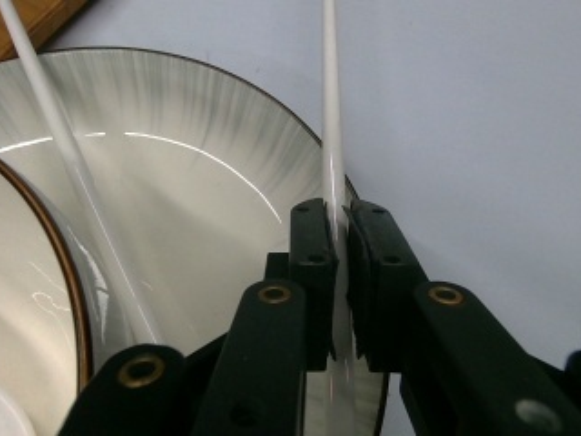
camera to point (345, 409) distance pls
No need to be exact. 9 cm
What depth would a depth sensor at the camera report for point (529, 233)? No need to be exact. 15 cm
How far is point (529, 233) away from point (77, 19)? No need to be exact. 21 cm
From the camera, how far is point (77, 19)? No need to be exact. 18 cm
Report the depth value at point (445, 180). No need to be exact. 15 cm
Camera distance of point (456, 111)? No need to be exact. 17 cm
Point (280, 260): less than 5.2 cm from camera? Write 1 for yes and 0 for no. 0
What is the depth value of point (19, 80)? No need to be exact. 14 cm
